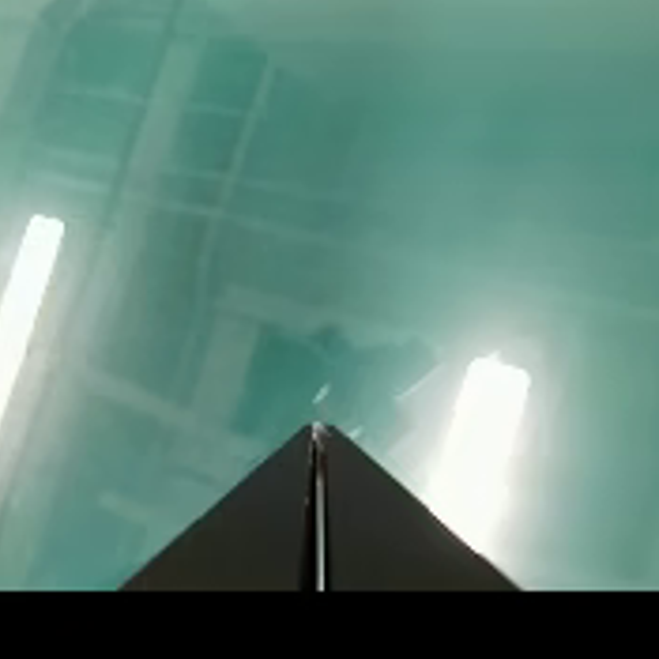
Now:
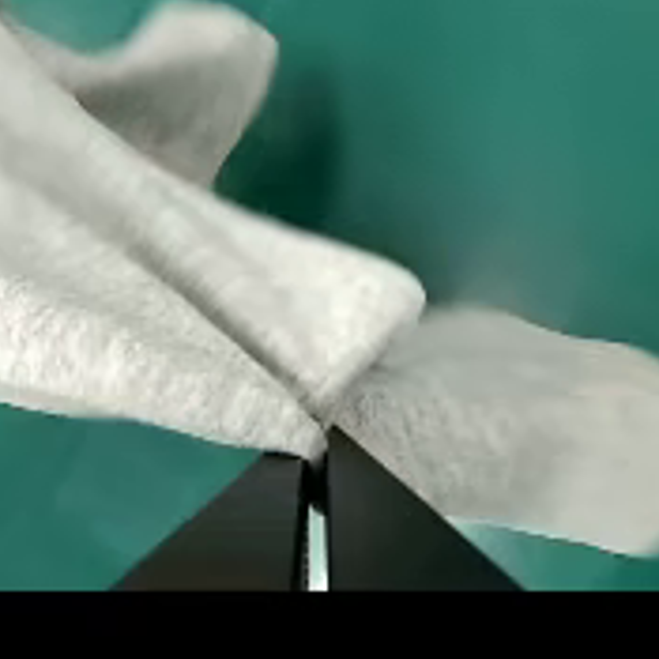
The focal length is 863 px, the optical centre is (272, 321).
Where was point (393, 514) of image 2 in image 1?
on the gripper
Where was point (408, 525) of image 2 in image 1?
on the gripper
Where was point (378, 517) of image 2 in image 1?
on the gripper
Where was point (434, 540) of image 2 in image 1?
on the gripper
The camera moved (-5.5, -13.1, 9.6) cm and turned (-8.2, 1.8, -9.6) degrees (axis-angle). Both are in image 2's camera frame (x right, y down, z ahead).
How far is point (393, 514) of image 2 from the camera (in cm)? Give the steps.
In image 1: it moves with the camera, so can't triangulate
Depth ≈ 12.6 cm
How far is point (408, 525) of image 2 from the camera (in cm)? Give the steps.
In image 1: it moves with the camera, so can't triangulate
Depth ≈ 12.1 cm
